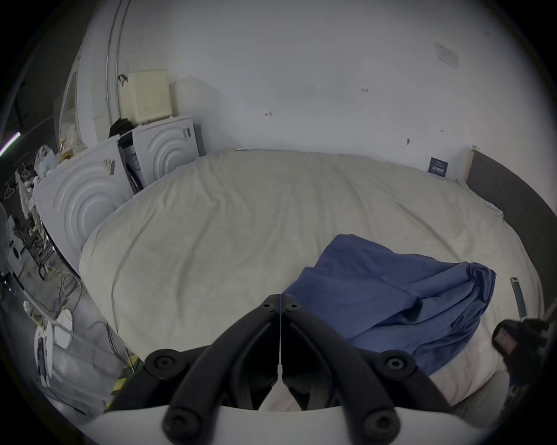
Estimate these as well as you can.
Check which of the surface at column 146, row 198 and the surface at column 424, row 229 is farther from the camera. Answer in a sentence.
Of the surface at column 146, row 198 and the surface at column 424, row 229, the one farther from the camera is the surface at column 146, row 198.
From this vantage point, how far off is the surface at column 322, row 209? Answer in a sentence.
The distance between the camera and the surface at column 322, row 209 comes out to 429mm.
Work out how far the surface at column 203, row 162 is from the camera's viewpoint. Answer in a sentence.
The camera is separated from the surface at column 203, row 162 by 866mm.
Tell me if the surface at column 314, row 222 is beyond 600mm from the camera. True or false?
false
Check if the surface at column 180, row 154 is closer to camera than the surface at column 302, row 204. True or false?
false
